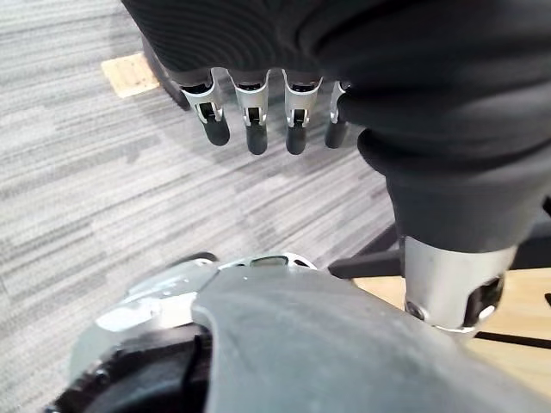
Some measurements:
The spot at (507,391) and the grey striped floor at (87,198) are 72.1 centimeters apart.
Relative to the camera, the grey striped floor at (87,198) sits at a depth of 58.4 centimeters.
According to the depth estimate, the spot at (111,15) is 70.8 centimeters from the camera.
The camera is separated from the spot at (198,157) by 69.2 centimeters.
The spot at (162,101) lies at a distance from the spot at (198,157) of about 18.3 centimeters.
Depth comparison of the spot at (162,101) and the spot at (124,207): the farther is the spot at (162,101).
